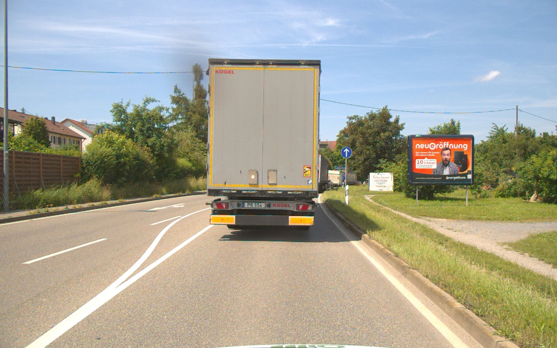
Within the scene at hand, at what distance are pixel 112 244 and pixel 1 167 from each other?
8.95m

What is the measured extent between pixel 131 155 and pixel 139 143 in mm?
5712

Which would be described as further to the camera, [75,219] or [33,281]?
[75,219]

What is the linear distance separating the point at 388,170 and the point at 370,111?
8544mm

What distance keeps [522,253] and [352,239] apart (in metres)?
4.37

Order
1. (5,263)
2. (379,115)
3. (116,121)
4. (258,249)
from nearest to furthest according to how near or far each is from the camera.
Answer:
(5,263) < (258,249) < (116,121) < (379,115)

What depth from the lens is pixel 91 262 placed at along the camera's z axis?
8.05 metres

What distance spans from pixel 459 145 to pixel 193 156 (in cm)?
2237

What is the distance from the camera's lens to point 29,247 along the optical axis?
30.9 feet

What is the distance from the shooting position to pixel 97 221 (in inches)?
567

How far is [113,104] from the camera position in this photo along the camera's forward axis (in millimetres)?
30987

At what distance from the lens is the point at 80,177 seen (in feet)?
74.4

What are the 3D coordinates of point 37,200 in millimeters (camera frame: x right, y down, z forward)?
(-9085, 1021, 17350)

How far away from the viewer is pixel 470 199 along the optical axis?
109 feet

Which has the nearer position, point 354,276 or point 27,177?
point 354,276

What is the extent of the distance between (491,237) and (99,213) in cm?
1356

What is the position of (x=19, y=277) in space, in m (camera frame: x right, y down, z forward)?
(-3.82, 1.46, 6.81)

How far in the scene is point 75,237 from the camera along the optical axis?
1103 centimetres

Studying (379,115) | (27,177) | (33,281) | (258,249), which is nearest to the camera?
(33,281)

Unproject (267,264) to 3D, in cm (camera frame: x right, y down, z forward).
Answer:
(-26, 151, 799)

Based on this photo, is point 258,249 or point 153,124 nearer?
point 258,249

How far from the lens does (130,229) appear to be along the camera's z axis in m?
12.5

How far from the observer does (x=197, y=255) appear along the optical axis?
8828 mm
